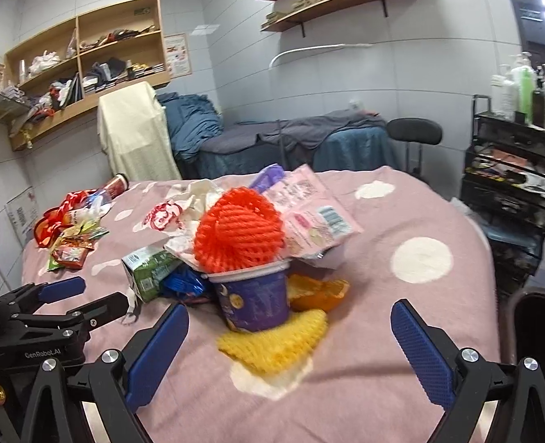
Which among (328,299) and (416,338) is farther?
(328,299)

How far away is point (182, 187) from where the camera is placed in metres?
0.738

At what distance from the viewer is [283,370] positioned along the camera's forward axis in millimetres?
171

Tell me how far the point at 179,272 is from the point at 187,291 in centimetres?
2.4

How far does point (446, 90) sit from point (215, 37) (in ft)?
8.541

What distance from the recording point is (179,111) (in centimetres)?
225.7

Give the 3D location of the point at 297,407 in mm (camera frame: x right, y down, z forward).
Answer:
(14, 122, 132)

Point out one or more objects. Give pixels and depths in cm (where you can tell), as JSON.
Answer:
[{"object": "orange peel", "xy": [318, 290], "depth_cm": 26.1}, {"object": "orange foam net", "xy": [240, 231]}, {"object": "purple cup", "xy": [254, 301], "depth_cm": 21.2}, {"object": "drink carton", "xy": [150, 268], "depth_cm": 24.4}, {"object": "yellow foam net", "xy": [277, 341]}, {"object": "pink packet", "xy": [314, 219], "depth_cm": 23.9}]

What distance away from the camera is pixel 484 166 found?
0.508 meters

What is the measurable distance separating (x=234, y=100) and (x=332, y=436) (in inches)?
114.93

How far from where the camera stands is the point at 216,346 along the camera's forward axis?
21.1 centimetres

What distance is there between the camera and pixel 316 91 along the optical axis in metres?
1.626

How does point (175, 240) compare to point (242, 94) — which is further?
point (242, 94)

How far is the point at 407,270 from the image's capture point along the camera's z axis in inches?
8.92

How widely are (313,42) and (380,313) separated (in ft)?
6.009

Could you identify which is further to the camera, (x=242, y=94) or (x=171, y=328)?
(x=242, y=94)

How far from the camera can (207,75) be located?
269.3 centimetres

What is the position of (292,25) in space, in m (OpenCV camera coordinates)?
(0.114, -1.446, 1.435)
